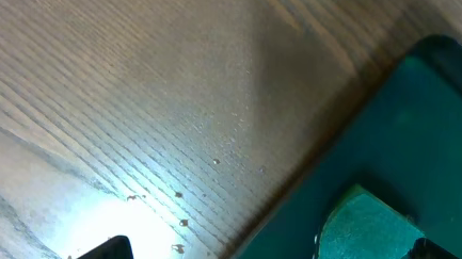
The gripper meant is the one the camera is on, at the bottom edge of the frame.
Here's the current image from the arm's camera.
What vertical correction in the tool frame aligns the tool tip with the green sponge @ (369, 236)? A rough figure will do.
11cm down
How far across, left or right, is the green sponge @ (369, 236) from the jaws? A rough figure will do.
7cm right
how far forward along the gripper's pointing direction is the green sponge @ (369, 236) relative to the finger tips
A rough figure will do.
roughly 12cm
